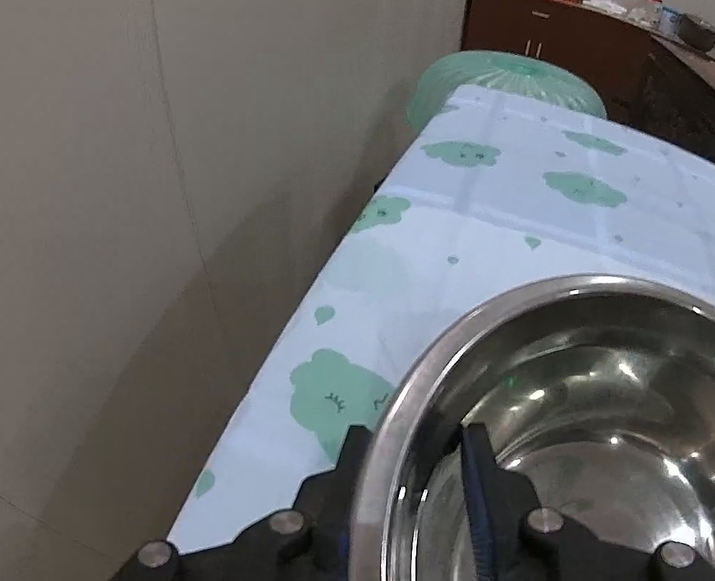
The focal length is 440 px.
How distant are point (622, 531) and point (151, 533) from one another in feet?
1.996

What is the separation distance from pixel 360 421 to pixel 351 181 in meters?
0.940

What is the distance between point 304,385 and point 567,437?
119mm

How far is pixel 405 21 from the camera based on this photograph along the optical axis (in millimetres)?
1123

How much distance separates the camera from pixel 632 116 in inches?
53.39

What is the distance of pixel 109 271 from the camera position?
401 millimetres

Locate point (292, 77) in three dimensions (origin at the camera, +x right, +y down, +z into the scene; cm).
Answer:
(-11.3, -34.6, 65.3)

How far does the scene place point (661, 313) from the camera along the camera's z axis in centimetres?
12.7

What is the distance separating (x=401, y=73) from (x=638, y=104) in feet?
2.948

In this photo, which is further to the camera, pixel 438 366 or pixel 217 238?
pixel 217 238

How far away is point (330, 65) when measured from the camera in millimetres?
771

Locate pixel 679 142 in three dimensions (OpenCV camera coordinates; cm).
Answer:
(83.1, -42.1, 89.1)

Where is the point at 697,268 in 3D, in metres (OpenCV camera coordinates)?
(0.253, -0.022, 0.259)

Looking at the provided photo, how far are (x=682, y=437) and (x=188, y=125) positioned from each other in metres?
0.527

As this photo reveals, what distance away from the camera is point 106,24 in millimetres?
295

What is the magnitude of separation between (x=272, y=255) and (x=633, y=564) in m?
0.744

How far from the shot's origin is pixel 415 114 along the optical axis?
1.137 metres

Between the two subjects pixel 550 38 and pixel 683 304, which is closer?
pixel 683 304

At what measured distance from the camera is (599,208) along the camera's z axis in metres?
0.304

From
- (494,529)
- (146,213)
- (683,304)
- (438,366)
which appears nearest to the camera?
(494,529)

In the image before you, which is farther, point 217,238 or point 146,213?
point 217,238

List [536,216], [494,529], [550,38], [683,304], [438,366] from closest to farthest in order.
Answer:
1. [494,529]
2. [438,366]
3. [683,304]
4. [536,216]
5. [550,38]

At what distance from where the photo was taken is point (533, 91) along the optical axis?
3.051 ft
